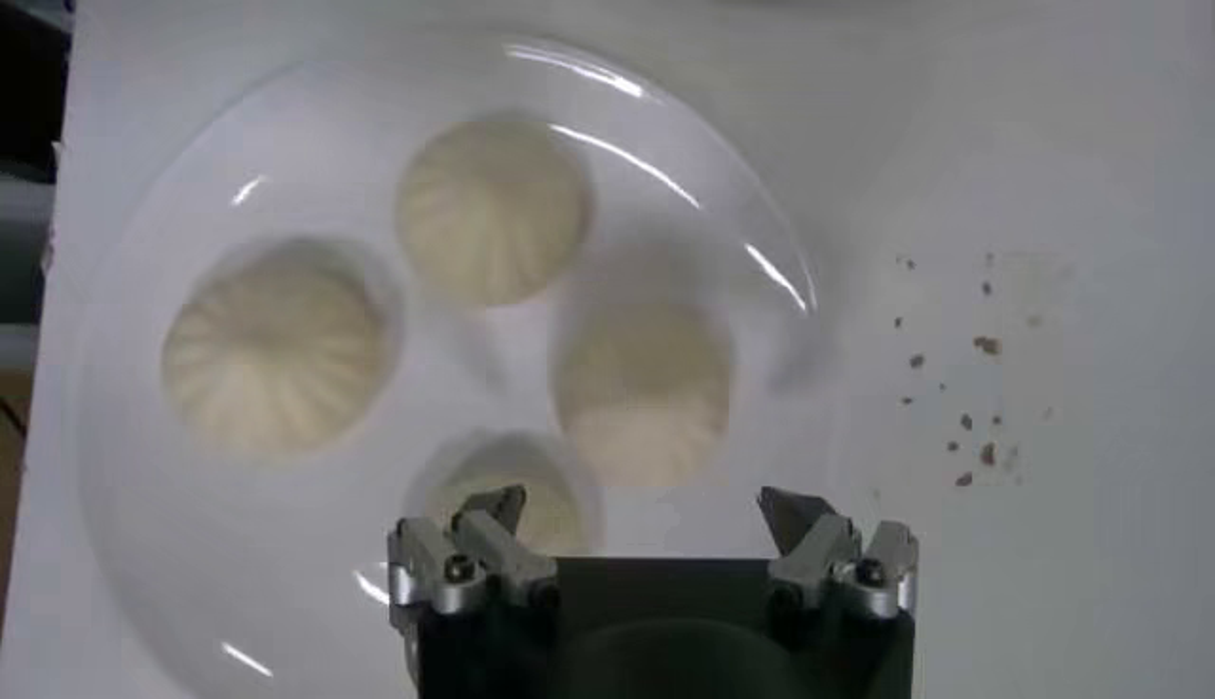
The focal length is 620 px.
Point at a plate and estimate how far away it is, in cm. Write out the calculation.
Location: (238, 542)
Endpoints: (81, 483), (781, 213)
Size in pixels = √((781 - 81)² + (483 - 213)²) = 750 px
Physical size ≈ 31.5 cm
Depth = focal length · physical size / size in pixels = 620 · 31.5 / 750 = 26.0 cm
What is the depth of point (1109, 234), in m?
0.339
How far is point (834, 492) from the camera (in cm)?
30.7
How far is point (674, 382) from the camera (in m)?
0.295
